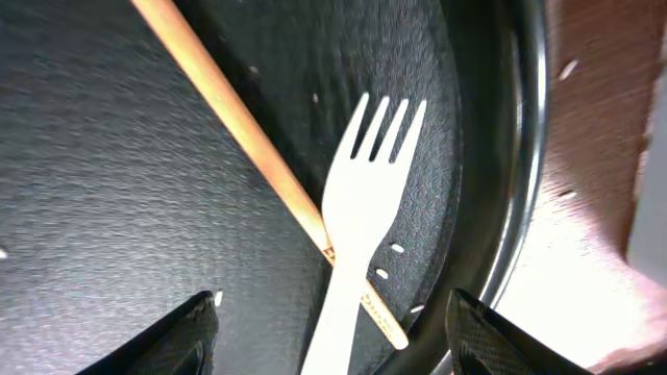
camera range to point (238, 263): 13 cm
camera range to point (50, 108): 9 cm
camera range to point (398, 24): 9 cm
